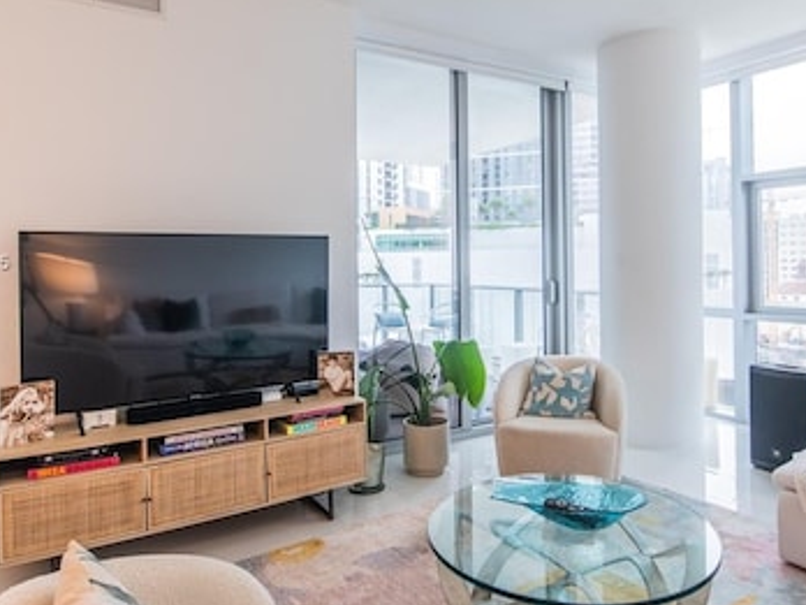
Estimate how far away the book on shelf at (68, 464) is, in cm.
244.3
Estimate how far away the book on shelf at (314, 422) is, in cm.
303.3
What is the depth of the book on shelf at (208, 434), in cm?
277.5
